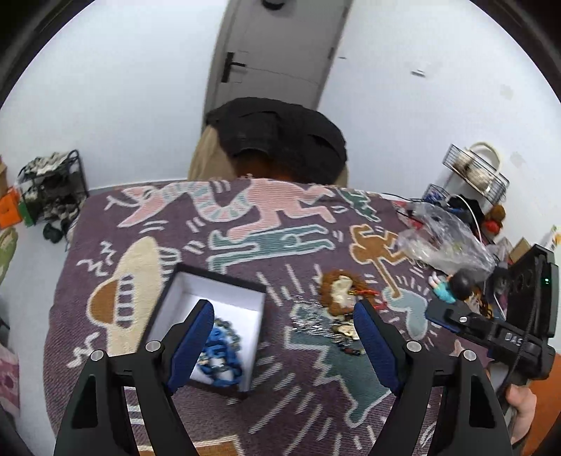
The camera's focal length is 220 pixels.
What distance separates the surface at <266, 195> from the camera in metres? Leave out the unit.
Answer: 0.432
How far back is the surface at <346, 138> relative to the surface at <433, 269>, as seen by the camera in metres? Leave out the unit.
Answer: 0.862
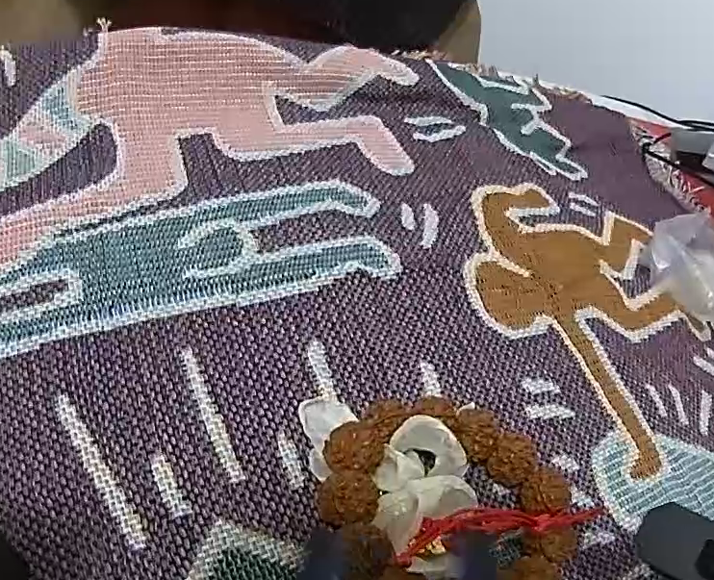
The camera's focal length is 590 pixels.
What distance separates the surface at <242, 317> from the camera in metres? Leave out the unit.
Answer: 0.226
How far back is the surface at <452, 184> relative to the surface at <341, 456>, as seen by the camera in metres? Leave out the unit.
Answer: 0.154
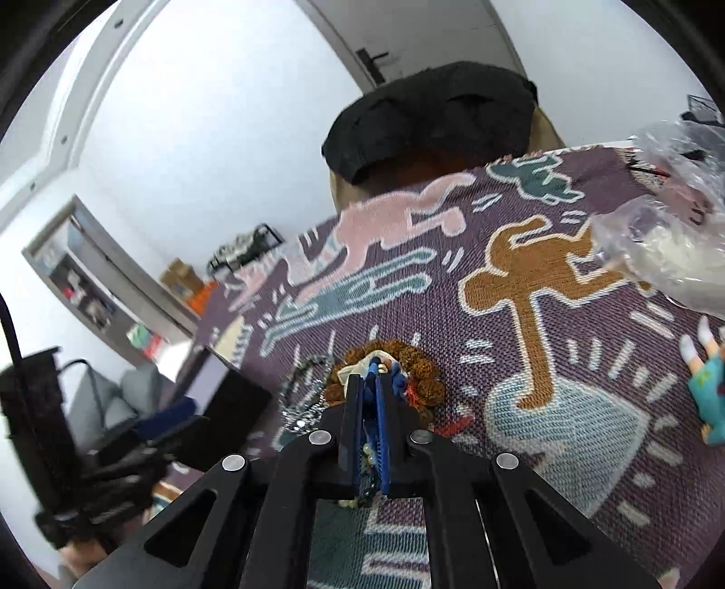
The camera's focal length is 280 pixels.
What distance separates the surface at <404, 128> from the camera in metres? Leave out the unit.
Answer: 0.466
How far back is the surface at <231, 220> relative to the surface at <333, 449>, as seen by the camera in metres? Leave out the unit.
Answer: 1.728
